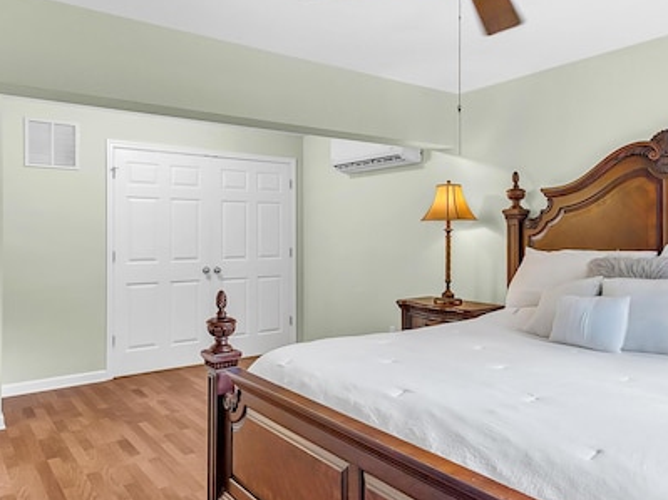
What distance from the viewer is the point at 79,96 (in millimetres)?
2745

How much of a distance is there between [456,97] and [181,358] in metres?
3.51

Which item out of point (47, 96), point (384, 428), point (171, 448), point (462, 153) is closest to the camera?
point (384, 428)

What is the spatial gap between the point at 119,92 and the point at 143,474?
2004 mm

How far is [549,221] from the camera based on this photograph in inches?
138

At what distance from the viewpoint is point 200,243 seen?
5.42 meters

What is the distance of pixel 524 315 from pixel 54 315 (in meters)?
3.83

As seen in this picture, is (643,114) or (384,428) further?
(643,114)

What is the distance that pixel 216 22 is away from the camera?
9.57ft

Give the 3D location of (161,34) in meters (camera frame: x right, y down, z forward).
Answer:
(-0.92, -1.15, 2.97)

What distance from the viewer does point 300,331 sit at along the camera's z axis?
619cm

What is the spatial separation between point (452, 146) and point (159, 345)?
3.25 meters

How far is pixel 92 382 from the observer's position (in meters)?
4.82

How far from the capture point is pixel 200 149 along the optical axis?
5.40 m

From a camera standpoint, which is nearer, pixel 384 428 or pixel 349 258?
pixel 384 428

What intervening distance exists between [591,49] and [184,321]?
4153 mm

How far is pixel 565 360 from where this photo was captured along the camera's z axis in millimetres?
2005

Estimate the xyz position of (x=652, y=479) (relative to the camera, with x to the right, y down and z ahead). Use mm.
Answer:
(639, 460, 1048)

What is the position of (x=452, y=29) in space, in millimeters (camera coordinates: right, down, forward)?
(665, -1228, 2989)

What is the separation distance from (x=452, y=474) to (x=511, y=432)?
0.63 ft

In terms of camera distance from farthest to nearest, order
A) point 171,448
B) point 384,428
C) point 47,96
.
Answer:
point 171,448 > point 47,96 > point 384,428

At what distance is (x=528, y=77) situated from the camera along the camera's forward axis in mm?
3748

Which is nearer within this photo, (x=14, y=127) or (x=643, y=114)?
(x=643, y=114)
